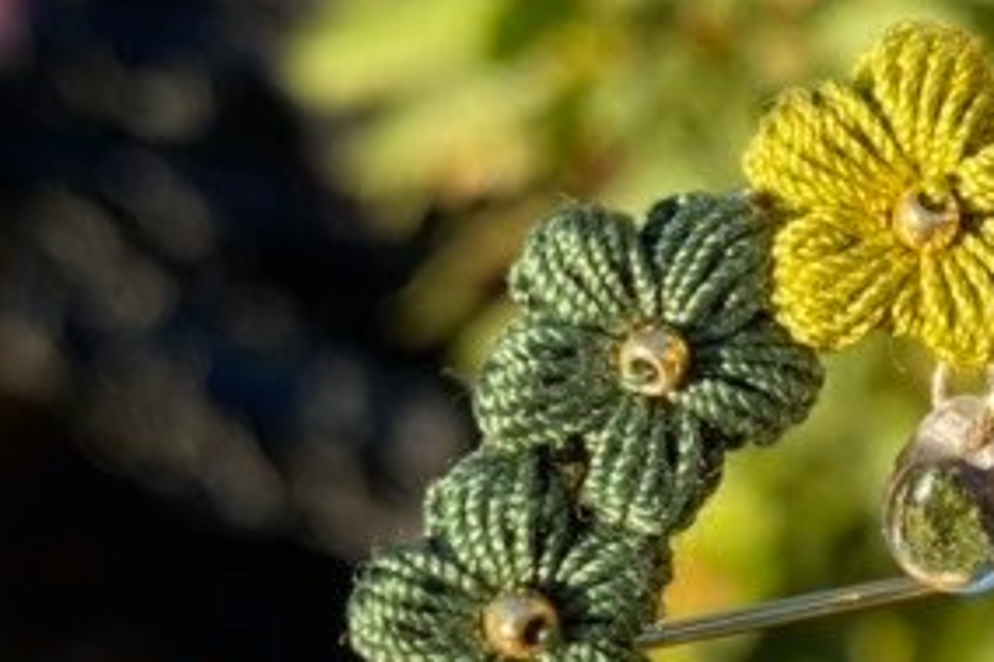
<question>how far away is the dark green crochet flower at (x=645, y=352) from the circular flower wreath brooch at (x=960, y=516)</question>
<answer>0.014 meters</answer>
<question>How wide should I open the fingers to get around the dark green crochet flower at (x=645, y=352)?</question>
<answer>0.012 meters</answer>
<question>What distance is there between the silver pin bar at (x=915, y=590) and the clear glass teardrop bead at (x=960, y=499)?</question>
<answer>0.006 meters</answer>
